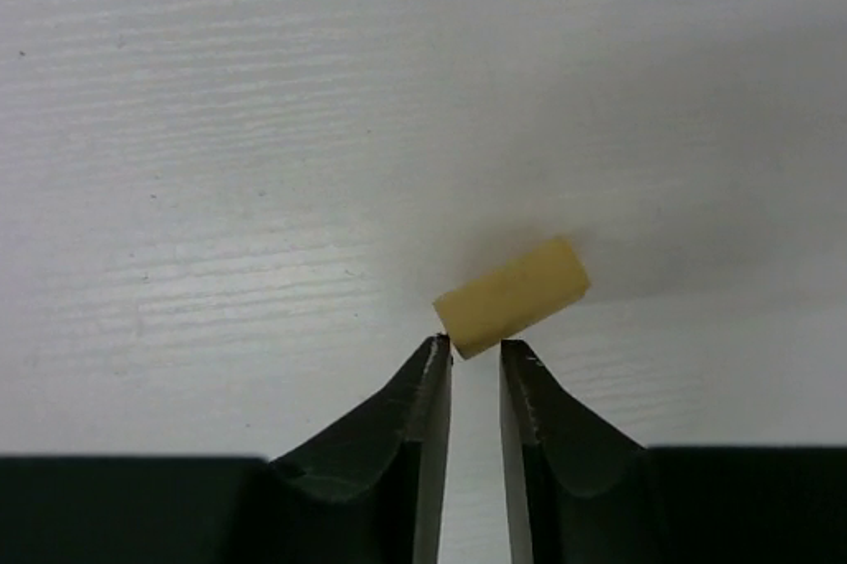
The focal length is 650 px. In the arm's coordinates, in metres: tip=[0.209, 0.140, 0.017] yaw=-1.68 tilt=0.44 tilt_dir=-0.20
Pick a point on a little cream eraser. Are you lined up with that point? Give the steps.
Little cream eraser: pixel (514, 296)
Where the gripper would land: (474, 353)
Offset right in the picture ≈ 0.010 m
Offset up in the picture ≈ 0.014 m
Picture right, in the arm's axes = (cos(yaw), sin(yaw)) = (cos(-1.68), sin(-1.68)) = (-0.109, -0.994)
Picture up, in the arm's axes = (-sin(yaw), cos(yaw)) = (0.994, -0.109)
Move = offset right * picture right + offset up * picture up = 0.010 * (-0.109, -0.994) + 0.014 * (0.994, -0.109) = (0.013, -0.011) m
New position = tip + move = (0.209, 0.140) + (0.013, -0.011) = (0.222, 0.129) m
Length of the move = sqrt(0.013^2 + (-0.011)^2) = 0.017 m
Lined up (within 0.02 m)? 0.017 < 0.02, so yes
